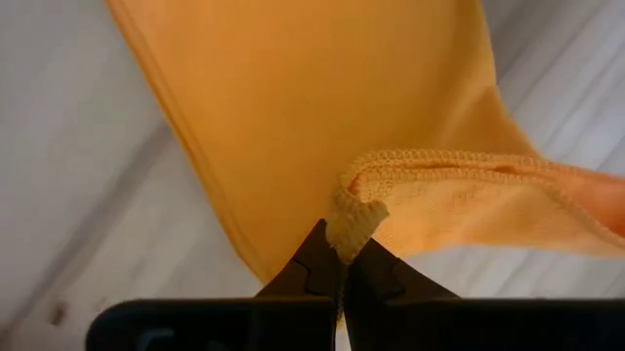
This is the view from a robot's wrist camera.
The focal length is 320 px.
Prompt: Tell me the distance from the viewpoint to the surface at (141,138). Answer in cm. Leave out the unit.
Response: 16.7

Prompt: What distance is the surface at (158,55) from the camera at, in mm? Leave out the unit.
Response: 157

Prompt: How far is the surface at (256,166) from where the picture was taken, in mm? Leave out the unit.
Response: 181

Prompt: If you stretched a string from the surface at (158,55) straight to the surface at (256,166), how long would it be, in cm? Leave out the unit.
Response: 7.5

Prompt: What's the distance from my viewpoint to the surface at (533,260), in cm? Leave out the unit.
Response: 25.4

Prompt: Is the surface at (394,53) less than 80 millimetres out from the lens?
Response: Nope

